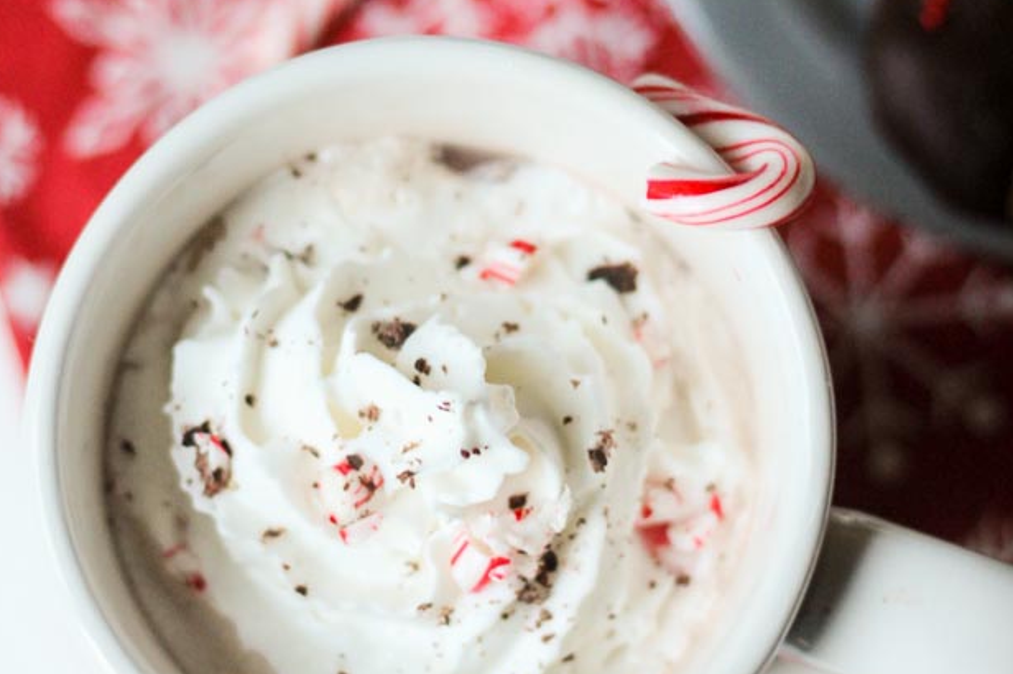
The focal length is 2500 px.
depth at the whipped cream swirl ... 11 inches
